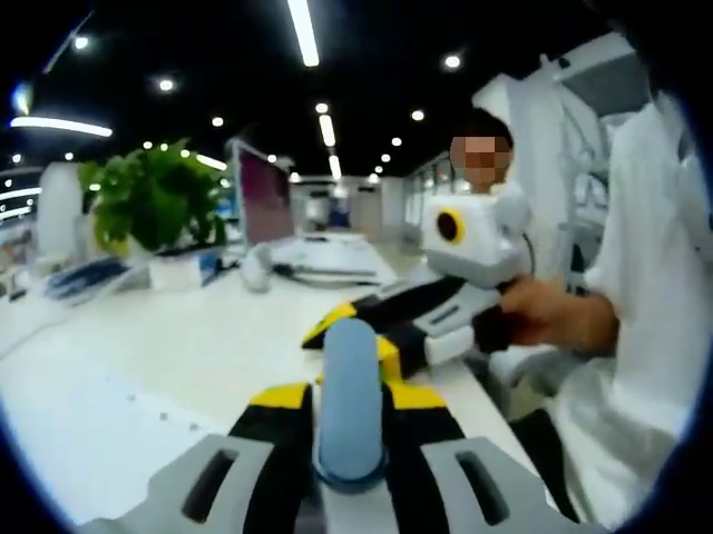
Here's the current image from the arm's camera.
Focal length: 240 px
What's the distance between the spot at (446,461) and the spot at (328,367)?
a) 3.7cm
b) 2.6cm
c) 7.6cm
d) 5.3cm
d) 5.3cm
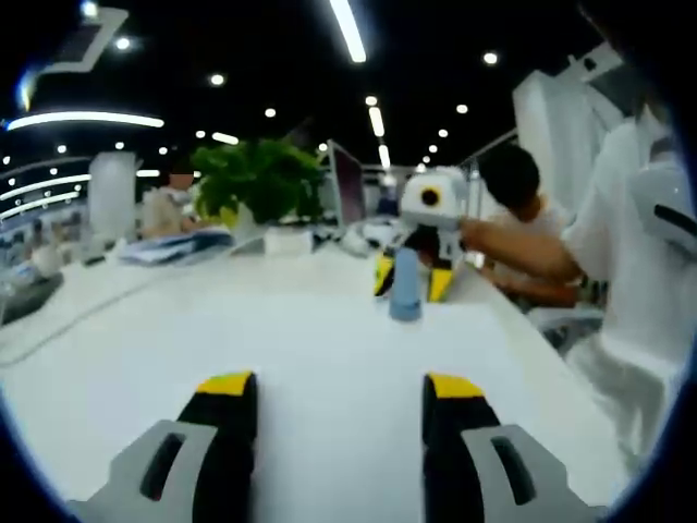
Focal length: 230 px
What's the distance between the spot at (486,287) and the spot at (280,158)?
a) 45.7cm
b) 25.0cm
a) 45.7cm
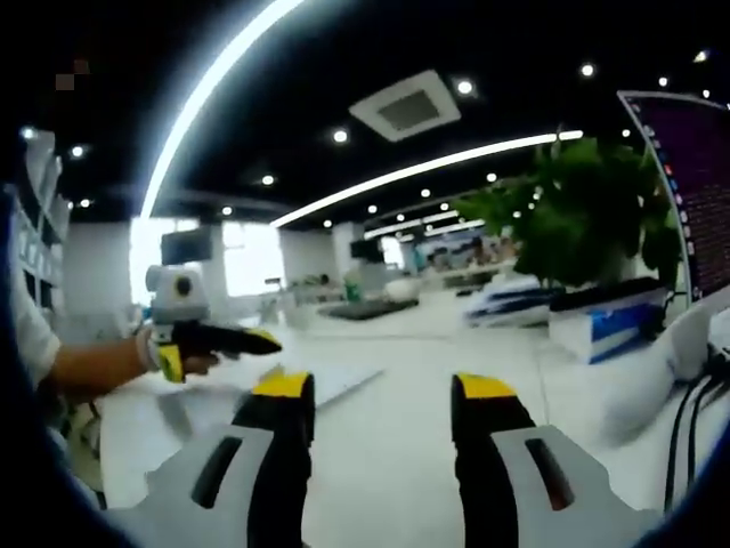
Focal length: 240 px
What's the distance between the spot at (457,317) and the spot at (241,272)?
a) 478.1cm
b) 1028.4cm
a) 478.1cm
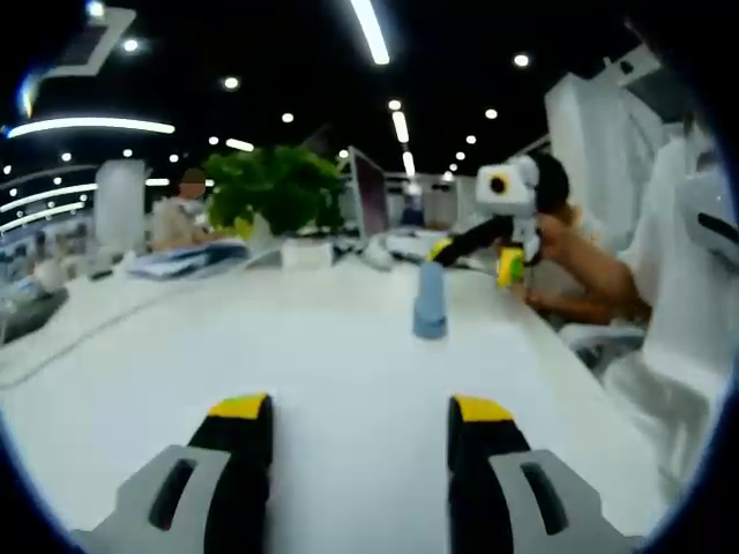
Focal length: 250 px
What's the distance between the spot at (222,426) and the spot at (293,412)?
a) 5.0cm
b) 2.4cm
a) 5.0cm
